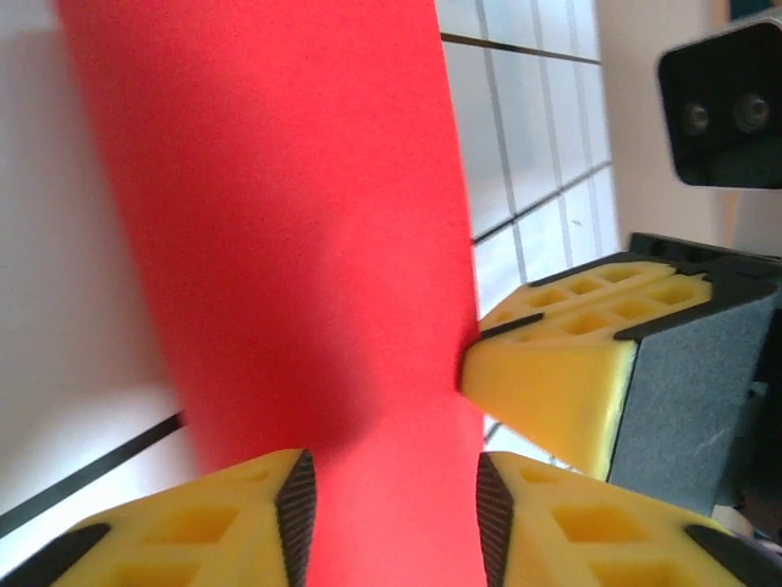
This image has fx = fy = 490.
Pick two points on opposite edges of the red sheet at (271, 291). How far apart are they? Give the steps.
Actual span ≈ 7.6 cm
Endpoints: (151, 312), (469, 259)
Span in the image = sqrt((469 - 151)^2 + (312 - 259)^2) = 322 px
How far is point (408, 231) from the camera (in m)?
0.11
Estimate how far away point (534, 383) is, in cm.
11.3
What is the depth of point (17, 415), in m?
0.09
